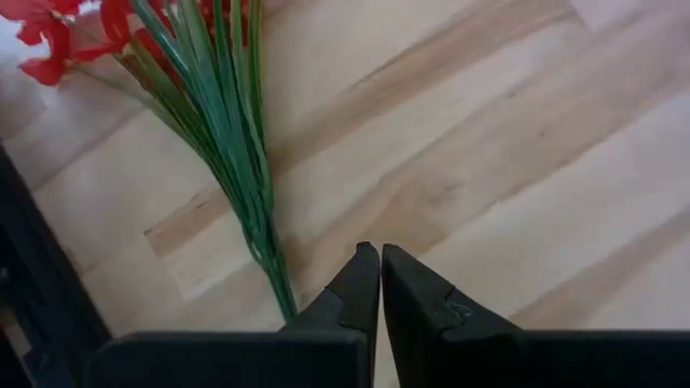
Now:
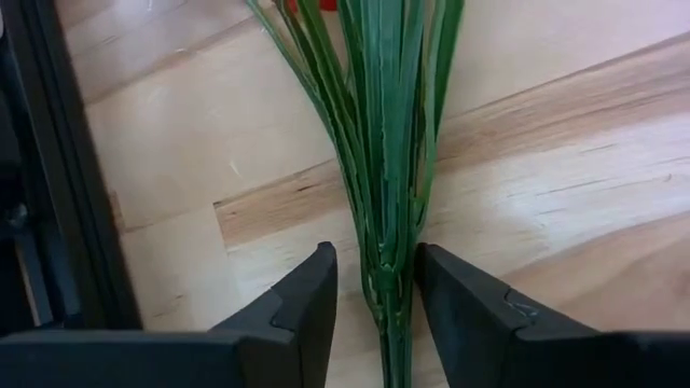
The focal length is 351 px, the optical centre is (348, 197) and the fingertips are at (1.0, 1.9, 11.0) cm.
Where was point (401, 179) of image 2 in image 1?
[250, 181]
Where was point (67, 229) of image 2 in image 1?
[42, 282]
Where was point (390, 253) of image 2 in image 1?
[256, 225]
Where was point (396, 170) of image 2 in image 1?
[244, 177]
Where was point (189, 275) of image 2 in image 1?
[139, 287]
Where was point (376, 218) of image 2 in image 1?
[247, 209]
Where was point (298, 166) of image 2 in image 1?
[192, 192]
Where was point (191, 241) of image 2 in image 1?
[134, 264]
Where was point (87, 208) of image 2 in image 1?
[51, 262]
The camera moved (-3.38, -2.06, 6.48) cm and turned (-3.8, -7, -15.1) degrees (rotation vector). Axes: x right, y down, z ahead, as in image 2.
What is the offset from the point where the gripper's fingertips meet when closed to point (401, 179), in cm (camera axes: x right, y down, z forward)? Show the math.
Same point in image 1: (250, 181)
Lens distortion: small
Without the rotation = (250, 181) rotated by (3.8, 7, 15.1) degrees = (304, 139)
Shift in x = 304 - 401 = -97 px
Pixels from centre = 304 - 348 = -44 px
Depth = (focal length * move right - pixels from centre * move ahead) / shift = (351 * (-3.38) - (-44) * 6.48) / (-97) = (-1186.38 - (-285.12)) / (-97) = -901.26 / (-97) = 9.3 cm
Right of the camera = (x - centre x) * depth / focal length = (401 - 348) * 9.3 / 351 = 1.4 cm
Down from the camera = (y - centre y) * depth / focal length = (179 - 197) * 9.3 / 351 = -0.5 cm
From the fingertips = (right, down, depth) - fingertips = (1.4, -0.5, 9.3) - (1.0, 1.9, 11.0) = (0.4, -2.4, -1.7) cm
Between the fingers? no
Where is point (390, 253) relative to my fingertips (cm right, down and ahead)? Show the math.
Same point in image 1: (256, 225)
Lens distortion: small
Without the rotation = (256, 225) rotated by (3.8, 7, 15.1) degrees = (299, 183)
Shift in x = 299 - 390 = -91 px
Pixels from centre = 299 - 348 = -49 px
Depth = (focal length * move right - pixels from centre * move ahead) / shift = (351 * (-3.38) - (-49) * 6.48) / (-91) = (-1186.38 - (-317.52)) / (-91) = -868.86 / (-91) = 9.5 cm
Right of the camera = (x - centre x) * depth / focal length = (390 - 348) * 9.5 / 351 = 1.1 cm
Down from the camera = (y - centre y) * depth / focal length = (253 - 197) * 9.5 / 351 = 1.5 cm
From the fingertips = (right, down, depth) - fingertips = (1.1, 1.5, 9.5) - (1.0, 1.9, 11.0) = (0.1, -0.4, -1.5) cm
Between the fingers? yes
